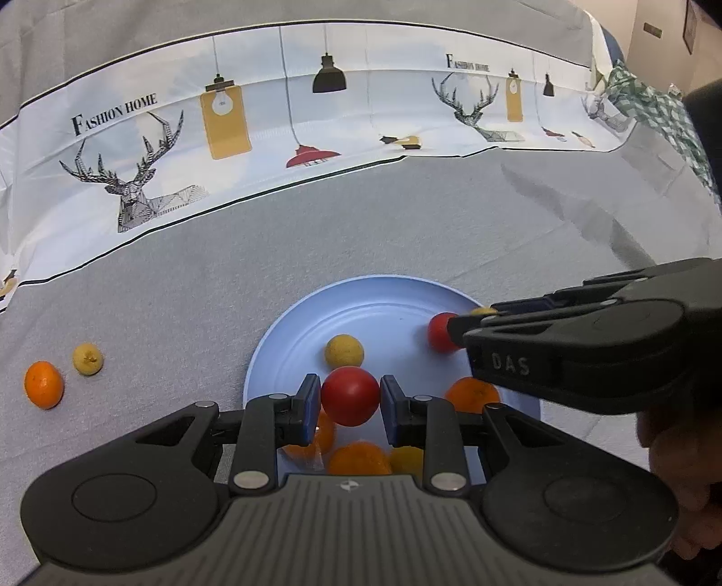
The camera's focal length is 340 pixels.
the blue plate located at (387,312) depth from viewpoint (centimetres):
27
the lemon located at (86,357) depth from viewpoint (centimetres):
20
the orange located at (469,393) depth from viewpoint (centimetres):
20
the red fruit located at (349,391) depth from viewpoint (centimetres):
15
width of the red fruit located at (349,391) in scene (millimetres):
28
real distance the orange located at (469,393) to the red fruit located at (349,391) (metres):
0.09
